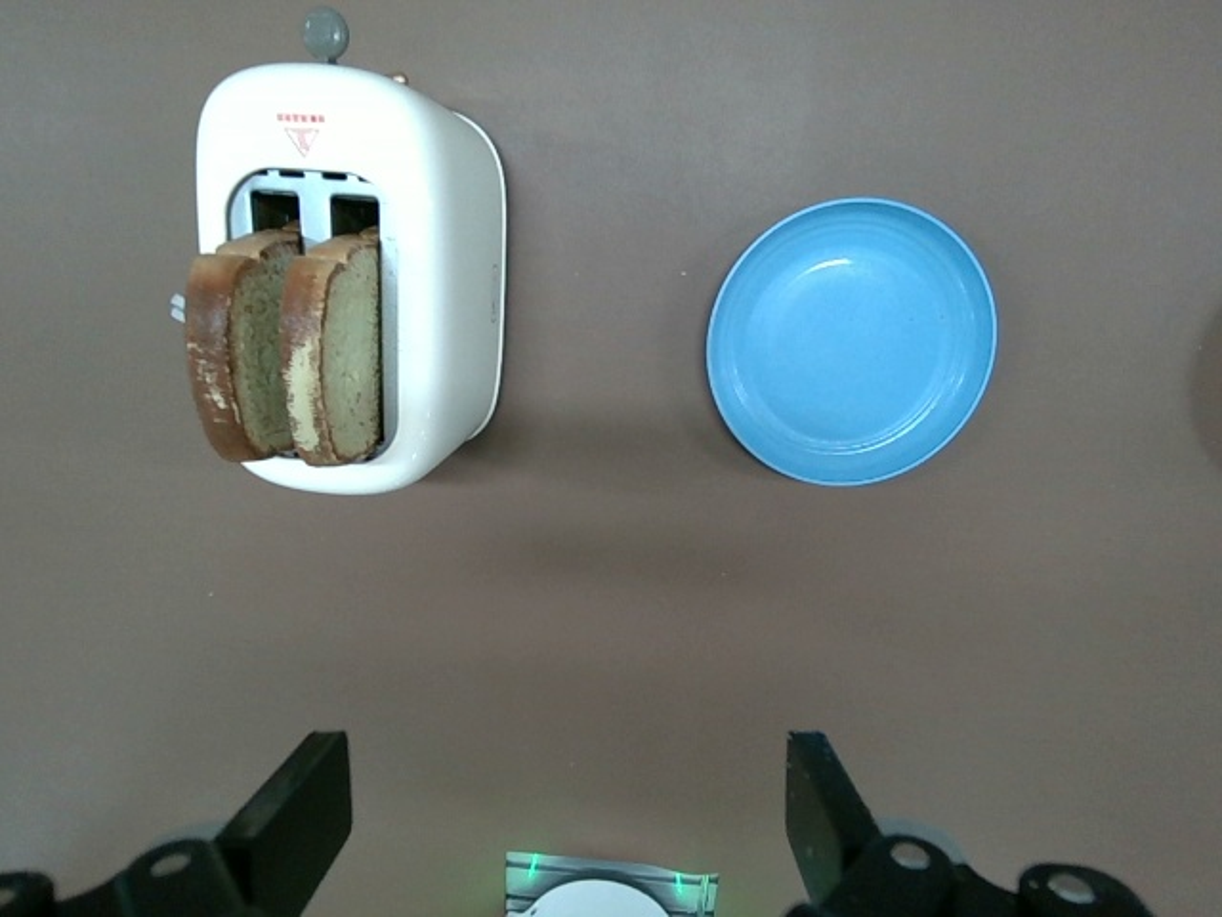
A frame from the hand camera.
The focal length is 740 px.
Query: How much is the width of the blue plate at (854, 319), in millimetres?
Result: 196
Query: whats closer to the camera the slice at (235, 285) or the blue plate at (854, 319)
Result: slice
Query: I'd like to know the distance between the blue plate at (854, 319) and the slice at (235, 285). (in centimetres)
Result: 39.2
